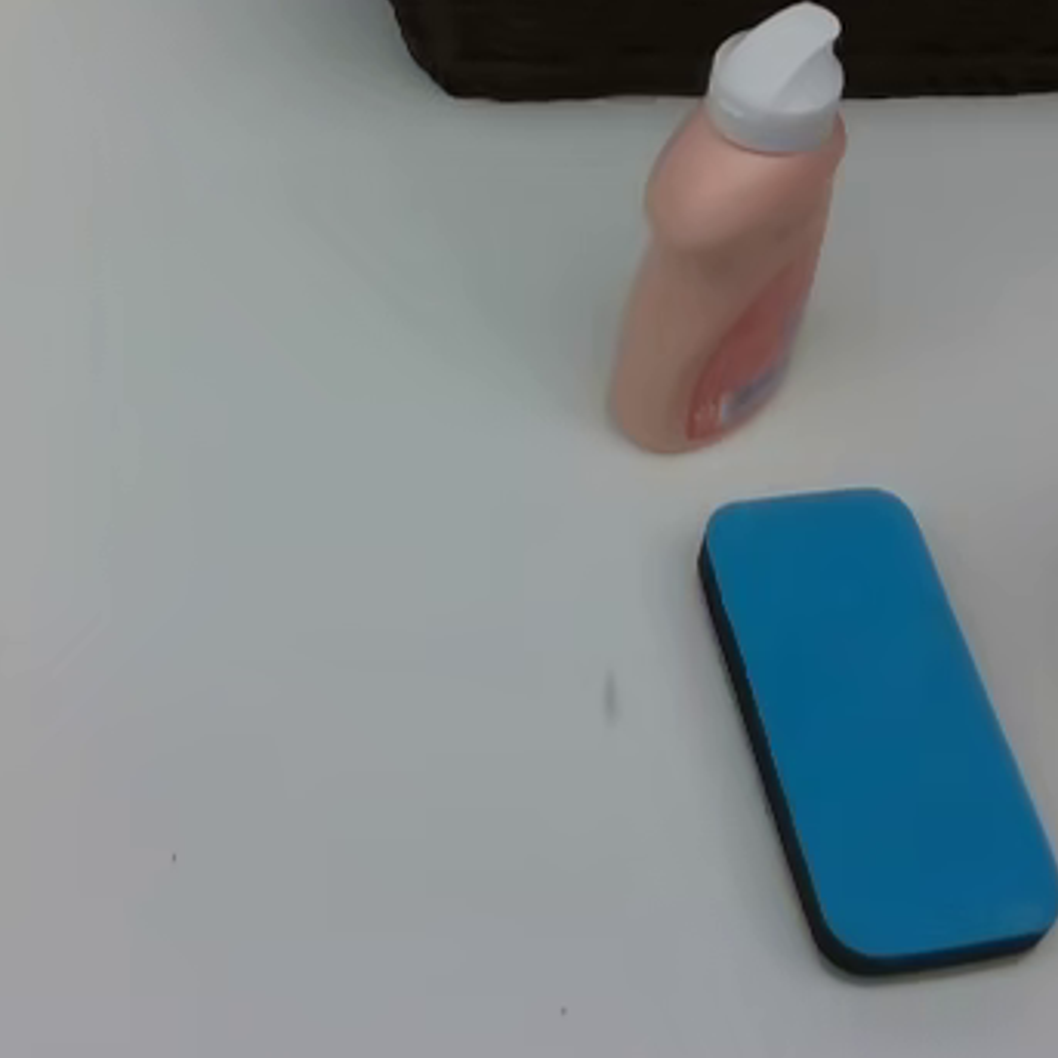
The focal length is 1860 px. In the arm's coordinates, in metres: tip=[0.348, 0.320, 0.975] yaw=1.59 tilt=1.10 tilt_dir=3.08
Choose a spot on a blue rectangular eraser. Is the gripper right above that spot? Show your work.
Blue rectangular eraser: pixel (880, 720)
Going straight down, the gripper lands: below the picture
Error right in the picture ~ 0.132 m
Error up in the picture ~ 0.148 m
Picture right, in the arm's axes = (cos(yaw), sin(yaw)) = (cos(1.59), sin(1.59)) = (-0.019, 1.000)
Picture up, in the arm's axes = (-sin(yaw), cos(yaw)) = (-1.000, -0.019)
Move = error right * picture right + error up * picture up = 0.132 * (-0.019, 1.000) + 0.148 * (-1.000, -0.019) = (-0.151, 0.129) m
Goal = tip + move = (0.348, 0.320) + (-0.151, 0.129) = (0.197, 0.449) m
Distance to move = sqrt((-0.151)**2 + 0.129**2) = 0.199 m
Lined up (within 0.02 m)? 0.199 >= 0.02, so no
